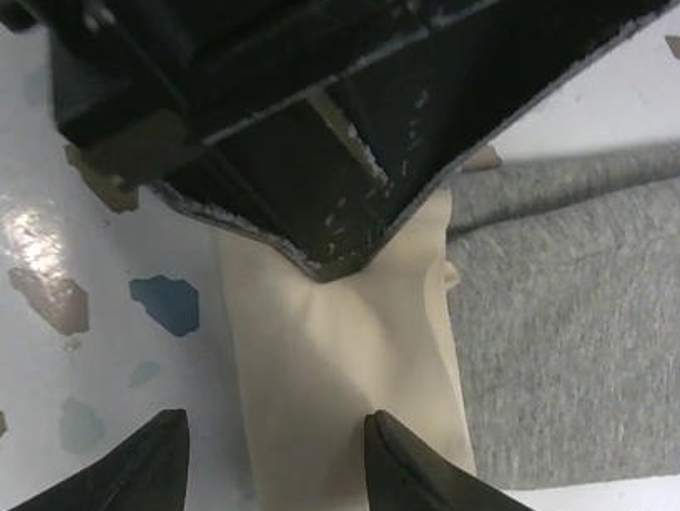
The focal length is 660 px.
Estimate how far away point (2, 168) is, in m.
0.141
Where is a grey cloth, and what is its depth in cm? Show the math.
Pixel: (622, 300)
Opposite edges: (617, 155), (647, 475)
Span in the image = √((647 - 617)² + (475 - 155)²) = 321 px
True span ≈ 9.0 cm
Depth = focal length × true span / span in the image = 660 × 9.0 / 321 = 18.5 cm
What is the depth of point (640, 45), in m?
0.157
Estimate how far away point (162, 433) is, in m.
0.125
